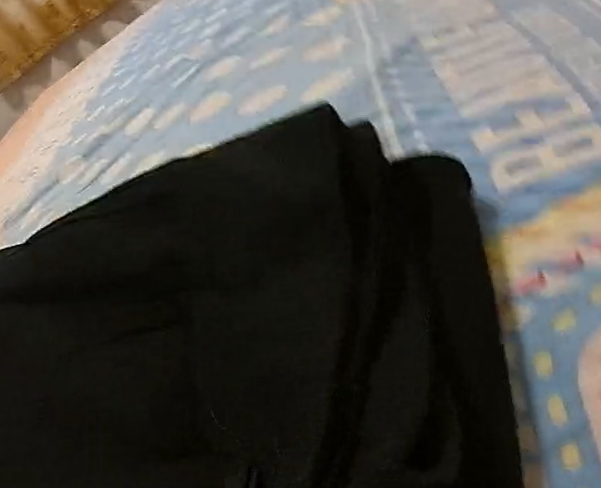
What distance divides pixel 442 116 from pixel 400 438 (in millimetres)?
144

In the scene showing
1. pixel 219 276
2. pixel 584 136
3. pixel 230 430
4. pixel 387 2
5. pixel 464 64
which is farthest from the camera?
pixel 387 2

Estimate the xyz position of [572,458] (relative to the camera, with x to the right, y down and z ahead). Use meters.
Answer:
(0.069, 0.051, 0.108)

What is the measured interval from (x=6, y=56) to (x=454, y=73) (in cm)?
252.8

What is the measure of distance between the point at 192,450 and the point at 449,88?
0.584ft

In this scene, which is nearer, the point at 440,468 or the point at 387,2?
the point at 440,468

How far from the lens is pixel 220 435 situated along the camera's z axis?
4.48 inches

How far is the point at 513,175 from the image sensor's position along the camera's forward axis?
0.164 meters

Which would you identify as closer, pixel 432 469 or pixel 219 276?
pixel 432 469

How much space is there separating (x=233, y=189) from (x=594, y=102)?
0.137 metres

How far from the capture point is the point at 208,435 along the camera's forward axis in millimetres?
116

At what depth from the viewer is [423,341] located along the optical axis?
0.111 metres

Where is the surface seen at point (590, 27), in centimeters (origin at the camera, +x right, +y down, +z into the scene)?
(13.4, -11.0, 20.0)

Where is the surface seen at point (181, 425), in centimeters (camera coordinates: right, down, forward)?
(-3.0, 4.4, 11.9)

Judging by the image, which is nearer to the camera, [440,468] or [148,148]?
[440,468]

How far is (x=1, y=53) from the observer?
2064 mm

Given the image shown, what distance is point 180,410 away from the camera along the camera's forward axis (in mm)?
121

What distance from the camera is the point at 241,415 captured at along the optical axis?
0.370ft

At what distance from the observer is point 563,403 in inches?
4.59

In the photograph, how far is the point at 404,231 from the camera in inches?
5.27

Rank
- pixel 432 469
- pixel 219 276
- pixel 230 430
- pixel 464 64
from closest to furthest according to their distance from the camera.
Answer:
1. pixel 432 469
2. pixel 230 430
3. pixel 219 276
4. pixel 464 64

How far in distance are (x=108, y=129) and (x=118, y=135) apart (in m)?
0.053

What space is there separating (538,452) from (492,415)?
0.086 feet
